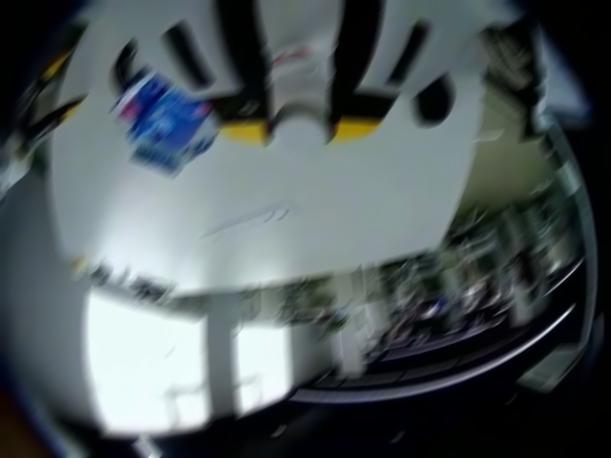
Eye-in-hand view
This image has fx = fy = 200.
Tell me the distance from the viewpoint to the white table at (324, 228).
56 cm

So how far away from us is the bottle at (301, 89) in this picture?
9 cm

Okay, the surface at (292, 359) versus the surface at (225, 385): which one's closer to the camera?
The surface at (225, 385)

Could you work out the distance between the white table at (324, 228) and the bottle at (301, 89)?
47 cm

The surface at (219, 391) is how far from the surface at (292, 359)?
232 cm

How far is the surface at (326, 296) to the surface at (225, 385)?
295 cm

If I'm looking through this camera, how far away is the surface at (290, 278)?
101 cm

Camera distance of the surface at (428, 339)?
220 cm

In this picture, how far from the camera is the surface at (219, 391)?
222 cm

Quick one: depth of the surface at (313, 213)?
49 cm

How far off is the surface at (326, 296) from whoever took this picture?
449 cm

